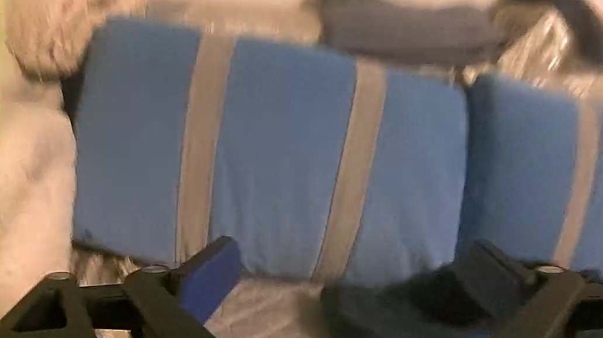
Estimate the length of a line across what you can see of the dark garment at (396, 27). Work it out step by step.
Physical size ~ 30.9 cm
Endpoints: (320, 15), (501, 45)
Size in the image = sqrt((501 - 320)**2 + (45 - 15)**2) = 183 px
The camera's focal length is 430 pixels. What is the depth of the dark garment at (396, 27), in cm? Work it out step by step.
Distance from the camera = focal length * physical size / size in the image = 430 * 30.9 / 183 = 72.6 cm
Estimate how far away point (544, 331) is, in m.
0.068
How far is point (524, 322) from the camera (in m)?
0.071
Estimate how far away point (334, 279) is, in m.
0.609
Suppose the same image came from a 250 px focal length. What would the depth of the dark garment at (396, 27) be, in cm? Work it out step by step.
Distance from the camera = focal length * physical size / size in the image = 250 * 30.9 / 183 = 42.2 cm
